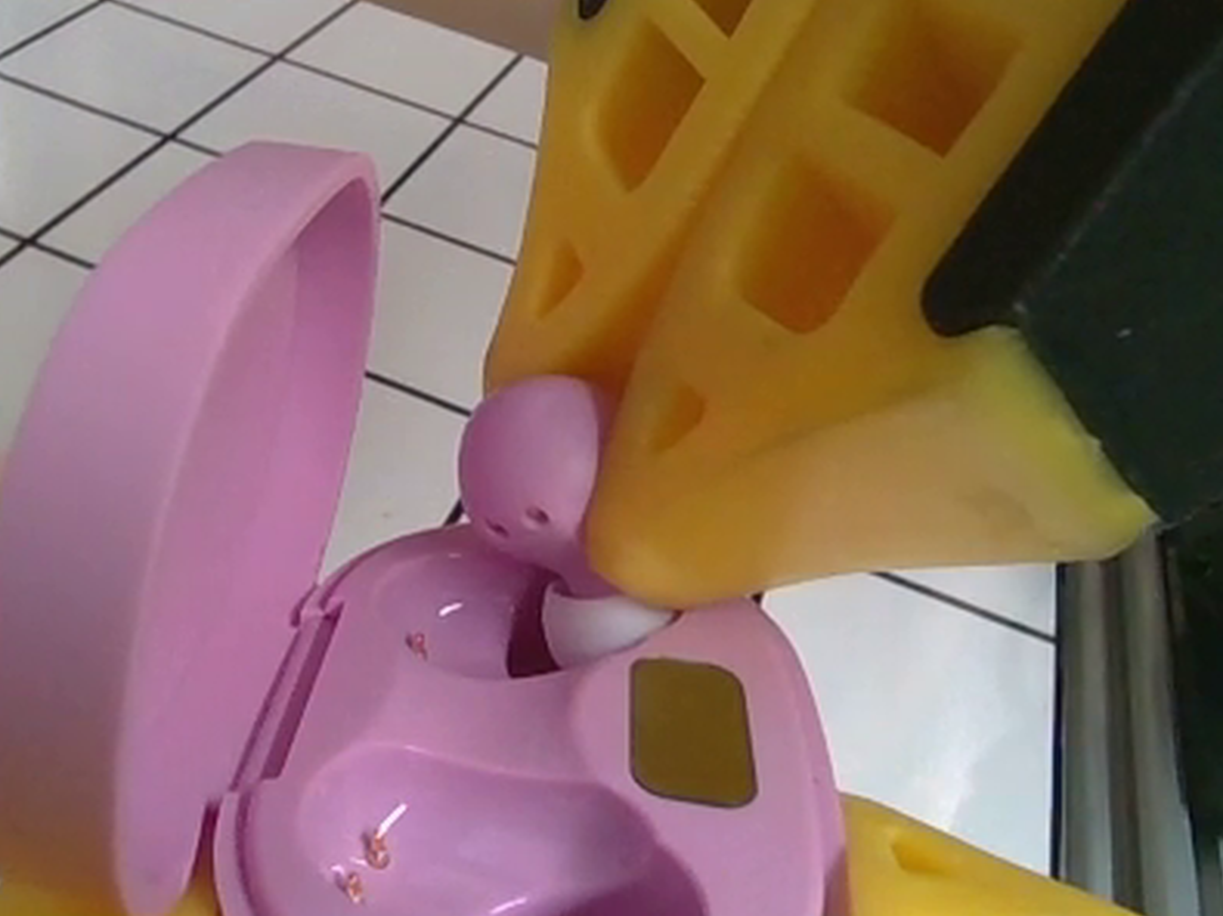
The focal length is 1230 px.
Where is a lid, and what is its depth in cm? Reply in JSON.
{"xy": [178, 453], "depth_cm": 5.4}
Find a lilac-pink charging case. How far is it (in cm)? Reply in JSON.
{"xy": [503, 843], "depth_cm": 7.9}
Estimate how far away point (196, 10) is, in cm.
64.1
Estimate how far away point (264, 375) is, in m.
0.093
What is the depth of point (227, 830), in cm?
7.5
